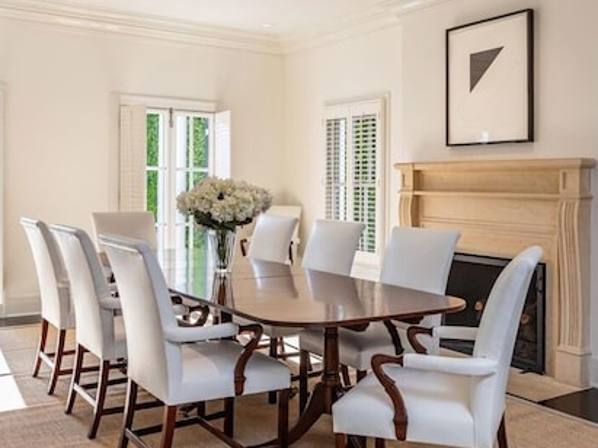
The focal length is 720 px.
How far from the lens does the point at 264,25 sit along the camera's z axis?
7177 mm

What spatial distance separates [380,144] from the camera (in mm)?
6478

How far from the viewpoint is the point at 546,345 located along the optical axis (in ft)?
15.1

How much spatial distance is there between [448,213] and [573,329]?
1.31 meters

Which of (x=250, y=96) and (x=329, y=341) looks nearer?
(x=329, y=341)

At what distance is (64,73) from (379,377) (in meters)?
5.18

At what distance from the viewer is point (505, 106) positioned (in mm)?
4937

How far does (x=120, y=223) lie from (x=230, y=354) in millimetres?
2538

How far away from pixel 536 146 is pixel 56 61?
170 inches

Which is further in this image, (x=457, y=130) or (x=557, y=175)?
(x=457, y=130)

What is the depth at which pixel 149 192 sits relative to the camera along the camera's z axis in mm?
7102

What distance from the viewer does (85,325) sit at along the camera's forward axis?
3.70 metres

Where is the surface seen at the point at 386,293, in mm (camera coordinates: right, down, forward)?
(397, 313, 3259)

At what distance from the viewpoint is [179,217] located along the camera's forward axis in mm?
7233

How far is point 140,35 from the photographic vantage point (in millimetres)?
6948

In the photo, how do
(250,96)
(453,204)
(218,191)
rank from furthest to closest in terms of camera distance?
(250,96)
(453,204)
(218,191)

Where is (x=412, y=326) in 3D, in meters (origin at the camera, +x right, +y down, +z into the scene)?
(0.52, 0.47, 3.28)

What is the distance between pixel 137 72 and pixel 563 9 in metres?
4.08

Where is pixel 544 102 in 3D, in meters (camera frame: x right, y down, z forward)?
(1.63, -0.81, 4.69)

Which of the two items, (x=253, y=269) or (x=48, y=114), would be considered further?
(x=48, y=114)

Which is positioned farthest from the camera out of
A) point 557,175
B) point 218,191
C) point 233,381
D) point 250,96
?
point 250,96

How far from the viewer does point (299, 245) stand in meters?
7.65

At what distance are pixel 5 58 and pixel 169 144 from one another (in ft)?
5.55
